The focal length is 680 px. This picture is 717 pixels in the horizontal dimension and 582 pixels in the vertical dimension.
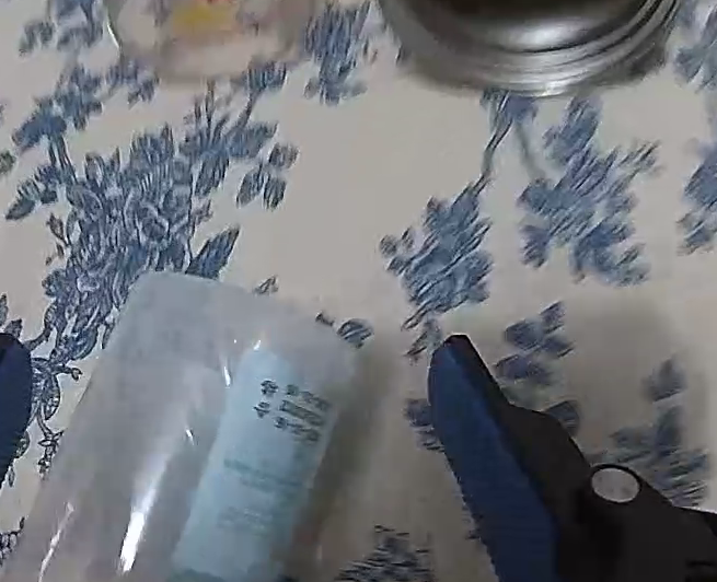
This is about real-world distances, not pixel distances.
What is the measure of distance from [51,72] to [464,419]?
208mm

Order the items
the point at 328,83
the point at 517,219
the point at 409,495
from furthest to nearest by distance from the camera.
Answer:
the point at 328,83 > the point at 517,219 > the point at 409,495

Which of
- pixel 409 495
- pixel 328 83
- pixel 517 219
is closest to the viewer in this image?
pixel 409 495

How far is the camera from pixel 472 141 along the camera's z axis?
20.0 centimetres

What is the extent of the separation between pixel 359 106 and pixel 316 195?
34 mm

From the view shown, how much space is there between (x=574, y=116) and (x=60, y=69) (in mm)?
187

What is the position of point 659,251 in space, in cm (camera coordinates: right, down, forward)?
(8.7, -0.8, 18.1)

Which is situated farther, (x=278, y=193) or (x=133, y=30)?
(x=133, y=30)

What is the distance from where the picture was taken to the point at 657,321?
17.5cm

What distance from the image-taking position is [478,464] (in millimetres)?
102

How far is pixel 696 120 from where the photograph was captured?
19.3 centimetres

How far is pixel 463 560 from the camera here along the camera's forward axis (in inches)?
6.29

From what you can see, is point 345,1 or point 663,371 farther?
point 345,1

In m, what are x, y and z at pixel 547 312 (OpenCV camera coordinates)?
(0.052, 0.007, 0.179)

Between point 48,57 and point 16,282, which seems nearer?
point 16,282

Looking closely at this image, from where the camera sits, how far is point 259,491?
0.133 metres

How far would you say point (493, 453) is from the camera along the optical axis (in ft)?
0.320

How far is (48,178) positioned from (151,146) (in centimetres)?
3.9

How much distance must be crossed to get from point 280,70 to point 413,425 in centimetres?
12.4

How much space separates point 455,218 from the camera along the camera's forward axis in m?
0.192

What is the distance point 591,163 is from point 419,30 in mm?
65

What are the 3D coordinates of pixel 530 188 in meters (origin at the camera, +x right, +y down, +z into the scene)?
(0.051, -0.028, 0.192)

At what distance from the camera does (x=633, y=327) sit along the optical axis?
6.89 inches
